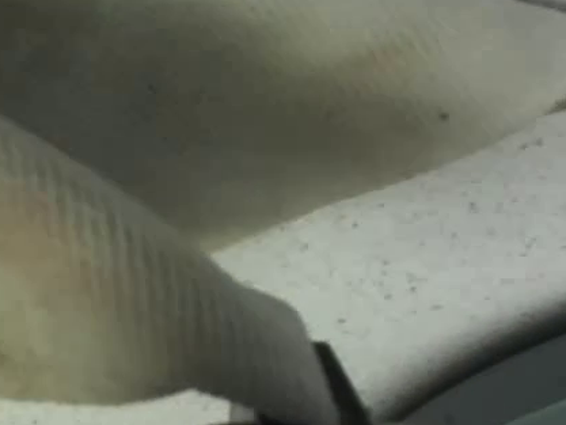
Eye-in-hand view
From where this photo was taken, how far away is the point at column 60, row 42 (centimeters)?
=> I'd estimate 18.6 cm.
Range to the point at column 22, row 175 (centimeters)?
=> It's about 14.9 cm away.
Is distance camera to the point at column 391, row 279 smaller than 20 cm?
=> no
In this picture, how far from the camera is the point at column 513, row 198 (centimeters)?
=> Roughly 26.6 cm from the viewpoint.
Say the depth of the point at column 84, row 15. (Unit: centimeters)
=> About 18.3 cm.
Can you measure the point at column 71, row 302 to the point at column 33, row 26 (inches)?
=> That's roughly 2.2 in.
